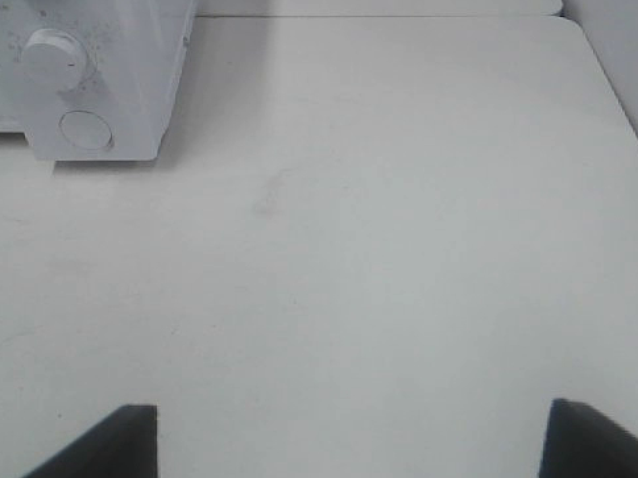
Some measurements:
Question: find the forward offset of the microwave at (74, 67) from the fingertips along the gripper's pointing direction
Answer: ~35.3 centimeters

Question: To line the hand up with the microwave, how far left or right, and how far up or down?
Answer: 17.2 centimeters left and 4.7 centimeters up

